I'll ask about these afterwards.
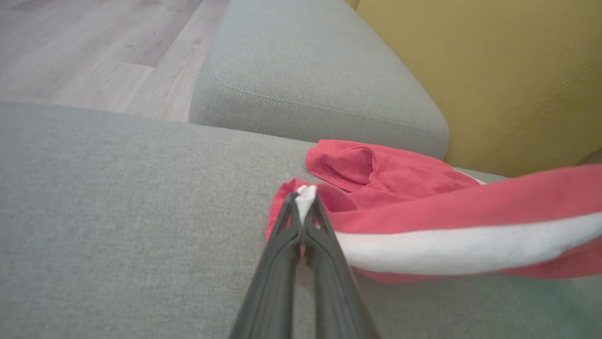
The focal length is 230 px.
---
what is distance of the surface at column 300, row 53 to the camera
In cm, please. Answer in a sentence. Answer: From where the picture was taken, the surface at column 300, row 53 is about 47 centimetres away.
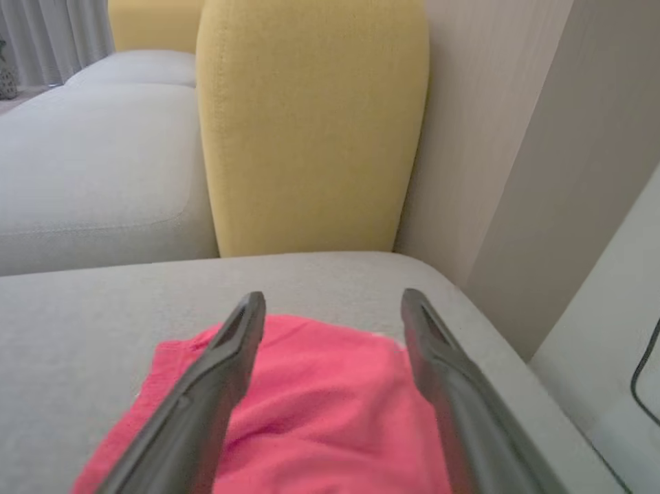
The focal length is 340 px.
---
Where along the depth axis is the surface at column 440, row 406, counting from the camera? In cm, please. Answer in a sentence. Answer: The distance between the camera and the surface at column 440, row 406 comes out to 7 centimetres.
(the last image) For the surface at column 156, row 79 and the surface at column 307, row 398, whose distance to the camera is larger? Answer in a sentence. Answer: Comparing how far the surface at column 156, row 79 and the surface at column 307, row 398 are from the camera, the farther is the surface at column 156, row 79.
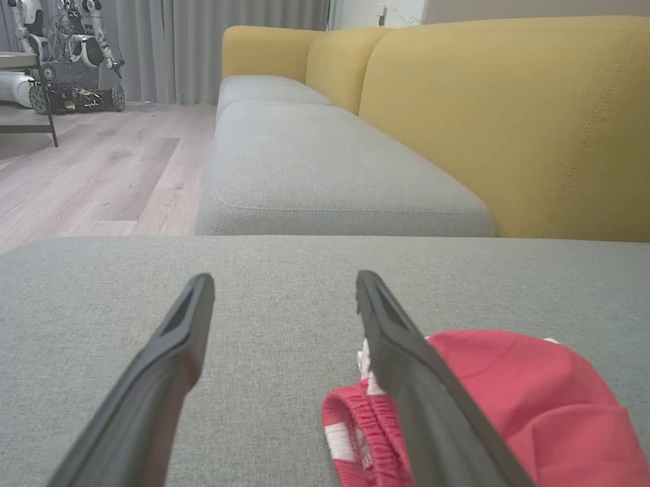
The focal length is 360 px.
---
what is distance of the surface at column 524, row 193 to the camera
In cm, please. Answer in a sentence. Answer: The distance between the lens and the surface at column 524, row 193 is 72 centimetres.
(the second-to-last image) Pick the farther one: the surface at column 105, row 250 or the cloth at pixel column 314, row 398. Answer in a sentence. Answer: Comparing how far the surface at column 105, row 250 and the cloth at pixel column 314, row 398 are from the camera, the farther is the surface at column 105, row 250.
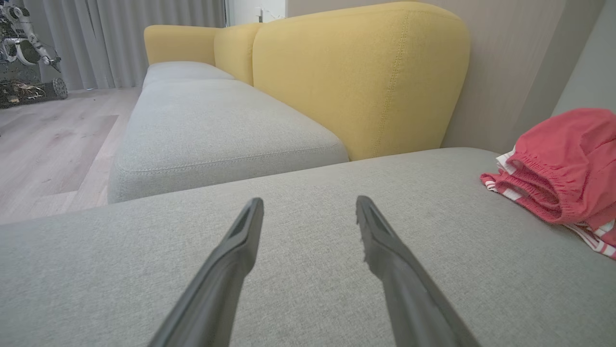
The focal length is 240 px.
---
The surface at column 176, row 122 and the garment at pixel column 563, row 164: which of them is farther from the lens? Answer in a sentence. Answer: Of the surface at column 176, row 122 and the garment at pixel column 563, row 164, the one with the larger depth is the surface at column 176, row 122.
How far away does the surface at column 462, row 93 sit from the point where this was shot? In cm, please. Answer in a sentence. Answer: In this image, the depth of the surface at column 462, row 93 is roughly 69 centimetres.
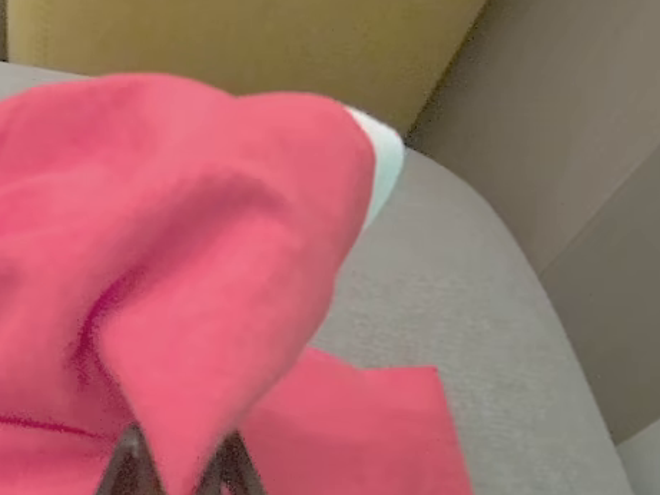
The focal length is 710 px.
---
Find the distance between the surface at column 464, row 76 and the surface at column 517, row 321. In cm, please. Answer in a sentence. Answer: The surface at column 517, row 321 lies at a distance from the surface at column 464, row 76 of about 23 centimetres.
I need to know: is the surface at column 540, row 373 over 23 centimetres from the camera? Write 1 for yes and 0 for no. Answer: 1
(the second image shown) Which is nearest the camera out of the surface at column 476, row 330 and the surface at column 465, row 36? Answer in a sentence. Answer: Comparing how far the surface at column 476, row 330 and the surface at column 465, row 36 are from the camera, the nearer is the surface at column 476, row 330.
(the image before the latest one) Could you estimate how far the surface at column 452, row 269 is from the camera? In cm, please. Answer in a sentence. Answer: The distance between the lens and the surface at column 452, row 269 is 21 centimetres.
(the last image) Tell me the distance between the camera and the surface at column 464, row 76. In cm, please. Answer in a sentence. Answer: The camera depth at the surface at column 464, row 76 is 55 centimetres.
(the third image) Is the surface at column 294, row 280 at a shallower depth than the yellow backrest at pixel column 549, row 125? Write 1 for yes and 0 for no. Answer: 1
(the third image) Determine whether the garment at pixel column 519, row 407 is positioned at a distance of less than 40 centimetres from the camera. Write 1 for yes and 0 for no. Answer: 1
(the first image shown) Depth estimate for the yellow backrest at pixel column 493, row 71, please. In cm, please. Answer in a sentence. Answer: The estimated depth of the yellow backrest at pixel column 493, row 71 from the camera is 48 centimetres.
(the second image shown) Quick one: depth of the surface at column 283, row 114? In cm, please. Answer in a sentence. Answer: The estimated depth of the surface at column 283, row 114 from the camera is 43 centimetres.
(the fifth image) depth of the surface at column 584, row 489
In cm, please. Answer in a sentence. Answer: The camera sees the surface at column 584, row 489 at a depth of 30 centimetres.
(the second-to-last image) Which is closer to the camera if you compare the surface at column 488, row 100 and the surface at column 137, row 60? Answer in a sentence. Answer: In the comparison between the surface at column 488, row 100 and the surface at column 137, row 60, the closer to the camera is the surface at column 488, row 100.
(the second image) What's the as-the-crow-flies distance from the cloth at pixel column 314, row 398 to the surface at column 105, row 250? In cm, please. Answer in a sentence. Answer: The surface at column 105, row 250 lies at a distance from the cloth at pixel column 314, row 398 of about 48 centimetres.
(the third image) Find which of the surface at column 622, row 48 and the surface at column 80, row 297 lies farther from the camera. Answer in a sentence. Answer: For the surface at column 622, row 48 versus the surface at column 80, row 297, the deeper object is the surface at column 622, row 48.
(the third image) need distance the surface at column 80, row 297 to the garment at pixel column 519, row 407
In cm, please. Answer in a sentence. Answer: The estimated distance from the garment at pixel column 519, row 407 to the surface at column 80, row 297 is 33 centimetres.
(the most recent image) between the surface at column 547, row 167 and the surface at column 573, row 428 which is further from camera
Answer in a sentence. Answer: Comparing the surface at column 547, row 167 with the surface at column 573, row 428, the object at greater depth is the surface at column 547, row 167.
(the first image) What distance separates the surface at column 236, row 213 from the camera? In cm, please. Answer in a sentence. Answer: The camera depth at the surface at column 236, row 213 is 18 centimetres.
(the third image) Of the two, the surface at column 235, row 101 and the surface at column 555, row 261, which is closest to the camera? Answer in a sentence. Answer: From the camera's viewpoint, the closer of the surface at column 235, row 101 and the surface at column 555, row 261 is the surface at column 555, row 261.
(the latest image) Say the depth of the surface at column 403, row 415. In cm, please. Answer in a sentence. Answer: The surface at column 403, row 415 is at a depth of 26 centimetres.
